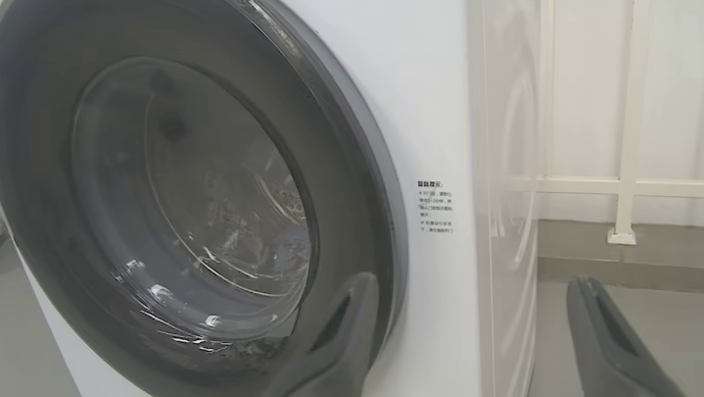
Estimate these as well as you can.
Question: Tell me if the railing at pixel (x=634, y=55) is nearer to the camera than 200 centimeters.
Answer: yes

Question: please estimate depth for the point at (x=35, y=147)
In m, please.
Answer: approximately 0.565 meters

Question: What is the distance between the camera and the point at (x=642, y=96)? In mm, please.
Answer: approximately 1066 millimeters

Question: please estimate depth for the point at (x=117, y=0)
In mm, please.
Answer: approximately 437 millimeters

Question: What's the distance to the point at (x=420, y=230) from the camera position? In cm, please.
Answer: approximately 41.1 centimeters

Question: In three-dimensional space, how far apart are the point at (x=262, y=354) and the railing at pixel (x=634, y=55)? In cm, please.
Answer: approximately 104.5 centimeters

